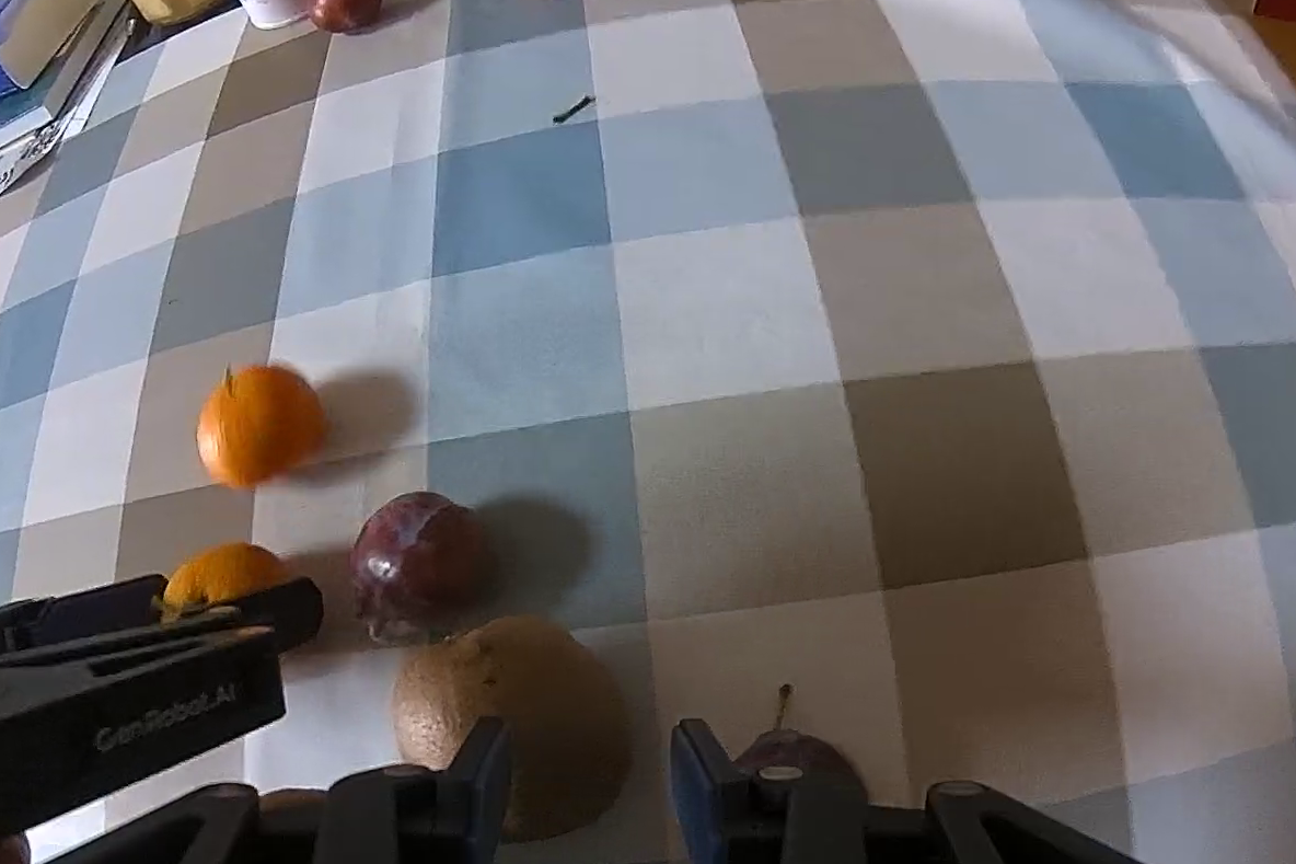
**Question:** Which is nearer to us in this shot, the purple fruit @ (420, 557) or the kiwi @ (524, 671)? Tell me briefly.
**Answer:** The kiwi is the nearer one.

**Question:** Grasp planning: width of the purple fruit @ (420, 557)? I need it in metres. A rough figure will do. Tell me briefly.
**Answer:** Something like 0.04 m.

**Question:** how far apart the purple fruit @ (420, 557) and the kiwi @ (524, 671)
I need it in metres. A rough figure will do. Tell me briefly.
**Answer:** Close to 0.05 m.

